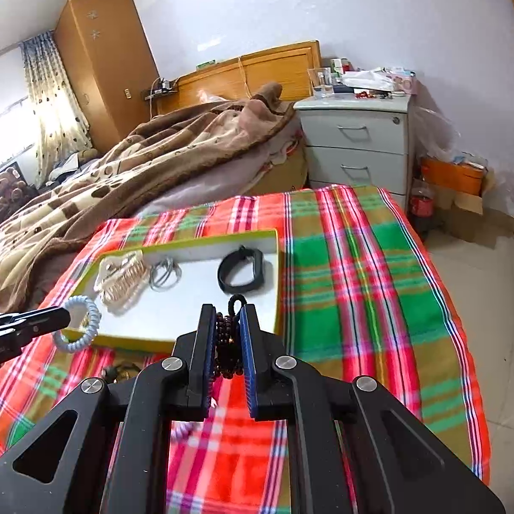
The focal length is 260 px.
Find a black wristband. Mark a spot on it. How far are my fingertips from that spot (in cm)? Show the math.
Where the fingertips would meet: pixel (227, 319), depth: about 12.9 cm
Black wristband: pixel (242, 254), depth: about 32.0 cm
Ahead = object depth - fingertip depth = 32.0 - 12.9 = 19.1 cm
Right of the fingertips: about 2.0 cm
Down from the fingertips: about -2.8 cm
Straight-line distance = sqrt(ahead^2 + right^2 + down^2) = sqrt(19.1^2 + 2.0^2 + (-2.8)^2) = 19.4 cm
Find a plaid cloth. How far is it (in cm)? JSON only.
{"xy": [367, 303], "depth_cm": 22.3}
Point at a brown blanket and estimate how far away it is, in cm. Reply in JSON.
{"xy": [141, 154], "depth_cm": 109.9}
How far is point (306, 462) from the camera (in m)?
0.04
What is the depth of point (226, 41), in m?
1.28
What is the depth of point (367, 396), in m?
0.06
